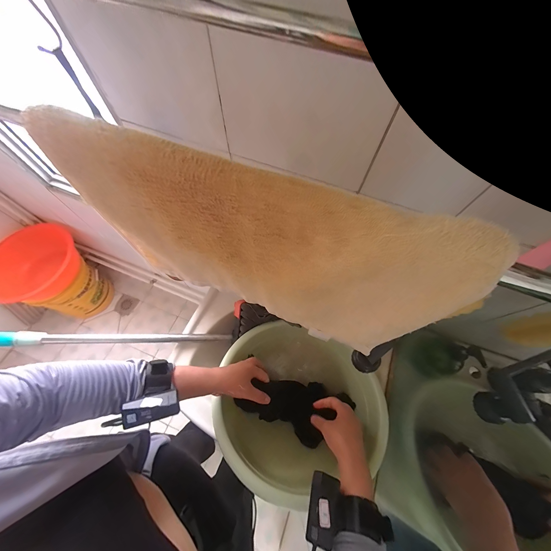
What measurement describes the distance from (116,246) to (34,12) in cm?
119.2

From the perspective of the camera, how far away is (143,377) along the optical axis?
0.348 meters

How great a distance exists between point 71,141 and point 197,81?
275 millimetres

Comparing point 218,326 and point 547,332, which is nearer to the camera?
point 547,332

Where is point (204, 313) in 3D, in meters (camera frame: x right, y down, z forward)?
(-0.189, 0.102, 0.635)

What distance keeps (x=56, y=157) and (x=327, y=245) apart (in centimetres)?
22.2

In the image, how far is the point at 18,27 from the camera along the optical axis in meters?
0.244

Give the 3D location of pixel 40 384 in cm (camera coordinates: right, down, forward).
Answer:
(-27.0, 12.6, 27.3)

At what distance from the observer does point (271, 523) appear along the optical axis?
1.060 meters

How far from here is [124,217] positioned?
243mm

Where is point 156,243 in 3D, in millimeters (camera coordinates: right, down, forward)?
(-135, -37, 269)

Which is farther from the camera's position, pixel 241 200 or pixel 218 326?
pixel 218 326

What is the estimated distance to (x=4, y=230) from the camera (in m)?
1.063

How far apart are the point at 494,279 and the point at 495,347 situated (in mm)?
656

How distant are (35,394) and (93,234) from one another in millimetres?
1207

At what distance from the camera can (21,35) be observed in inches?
10.04

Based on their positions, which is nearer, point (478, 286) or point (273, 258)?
point (478, 286)

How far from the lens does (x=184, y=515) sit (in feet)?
1.006

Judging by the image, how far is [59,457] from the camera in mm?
189

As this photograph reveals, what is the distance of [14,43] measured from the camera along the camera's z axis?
0.844 ft

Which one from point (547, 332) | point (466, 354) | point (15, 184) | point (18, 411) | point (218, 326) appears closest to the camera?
point (18, 411)

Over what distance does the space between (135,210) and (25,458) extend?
20.9 centimetres

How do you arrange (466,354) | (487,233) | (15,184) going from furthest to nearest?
(15,184), (466,354), (487,233)
